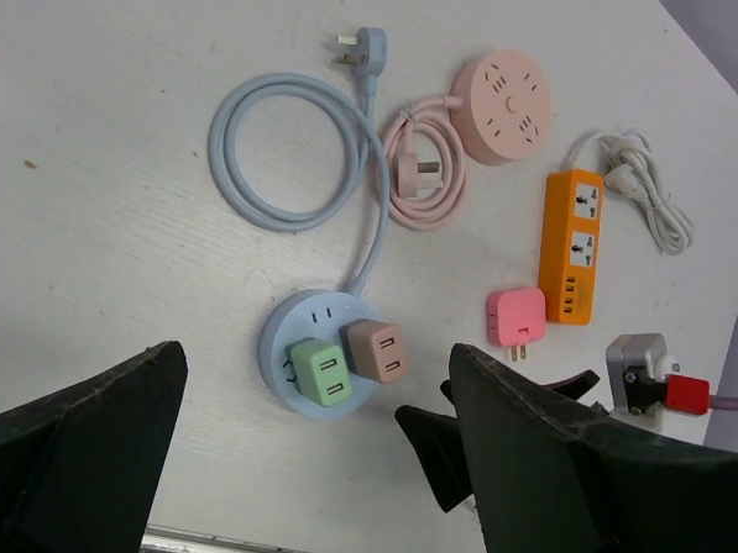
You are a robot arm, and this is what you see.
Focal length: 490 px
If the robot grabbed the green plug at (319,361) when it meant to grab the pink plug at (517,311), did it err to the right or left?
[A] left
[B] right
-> [A] left
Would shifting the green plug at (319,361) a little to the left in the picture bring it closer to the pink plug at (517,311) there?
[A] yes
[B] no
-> [B] no
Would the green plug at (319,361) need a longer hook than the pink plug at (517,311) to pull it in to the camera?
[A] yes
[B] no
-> [B] no
